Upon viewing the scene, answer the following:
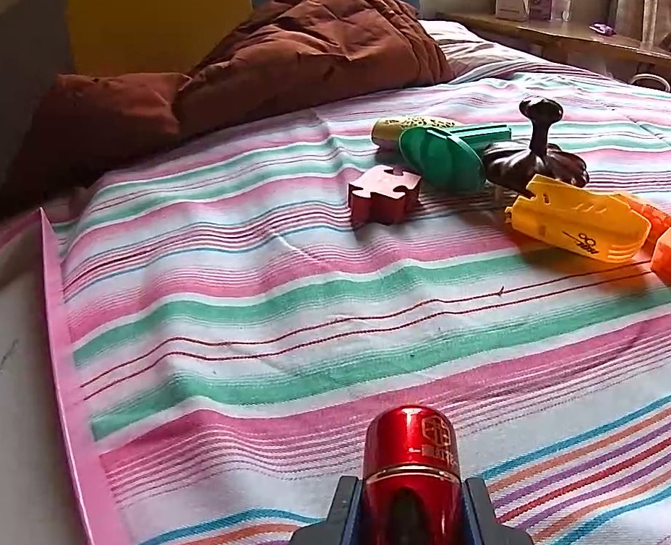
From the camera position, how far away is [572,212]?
0.638ft

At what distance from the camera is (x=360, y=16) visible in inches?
19.19

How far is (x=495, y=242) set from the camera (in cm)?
21.9

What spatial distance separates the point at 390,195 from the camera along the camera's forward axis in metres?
0.23

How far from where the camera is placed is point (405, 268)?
20.3cm

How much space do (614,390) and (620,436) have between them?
21 millimetres

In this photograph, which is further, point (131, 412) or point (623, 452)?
point (131, 412)

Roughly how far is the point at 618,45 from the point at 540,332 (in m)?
1.05

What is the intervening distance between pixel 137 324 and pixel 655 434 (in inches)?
8.55

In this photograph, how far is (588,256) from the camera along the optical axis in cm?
20.0

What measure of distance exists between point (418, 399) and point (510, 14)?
1.21 meters

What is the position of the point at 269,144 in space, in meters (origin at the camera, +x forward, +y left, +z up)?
(0.356, 0.056, 0.107)

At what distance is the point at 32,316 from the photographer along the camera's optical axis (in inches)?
8.52

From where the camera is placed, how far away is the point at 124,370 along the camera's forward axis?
0.17 meters

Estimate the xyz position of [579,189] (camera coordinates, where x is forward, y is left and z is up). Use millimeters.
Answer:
(201, -121, 49)

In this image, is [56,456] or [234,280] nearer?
[56,456]

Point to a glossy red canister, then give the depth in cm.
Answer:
(411, 543), 8.5 cm

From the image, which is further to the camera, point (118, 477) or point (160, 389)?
point (160, 389)
